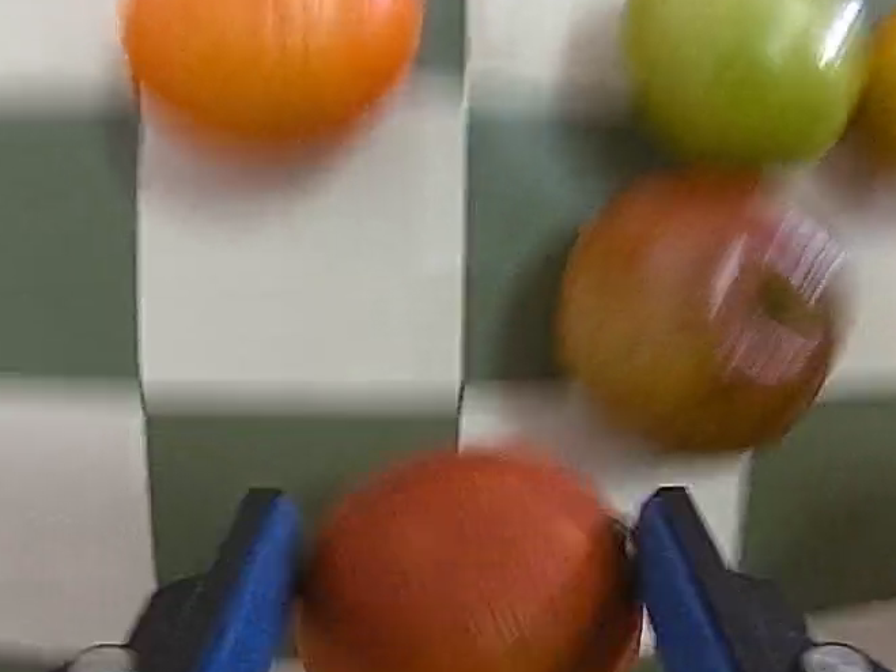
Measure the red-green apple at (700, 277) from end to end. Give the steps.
Actual size ≈ 6.5 cm
Endpoints: (700, 173), (700, 453)
Size in pixels = 453 − 173 = 280 px
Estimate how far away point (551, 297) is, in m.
0.227
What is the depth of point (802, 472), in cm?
24.2
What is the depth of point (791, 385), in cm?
17.7
